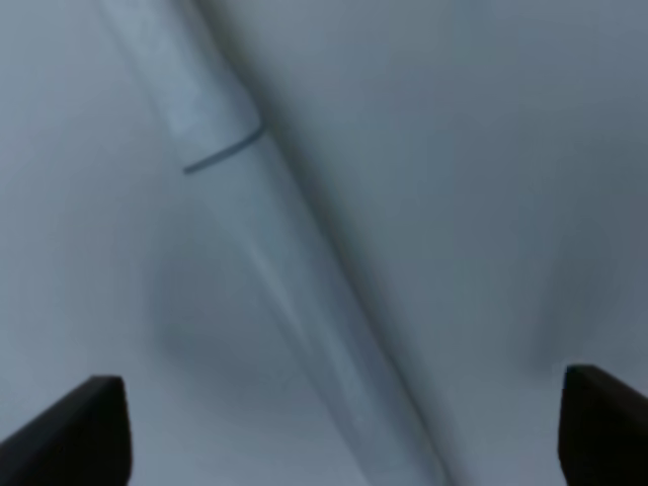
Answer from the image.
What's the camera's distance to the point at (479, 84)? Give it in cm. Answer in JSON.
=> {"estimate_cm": 11.7}
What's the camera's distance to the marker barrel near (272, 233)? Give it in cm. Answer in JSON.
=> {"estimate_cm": 12.3}
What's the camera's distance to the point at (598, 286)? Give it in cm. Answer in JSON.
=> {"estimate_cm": 13.4}
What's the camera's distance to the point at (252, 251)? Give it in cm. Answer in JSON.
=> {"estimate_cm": 12.4}
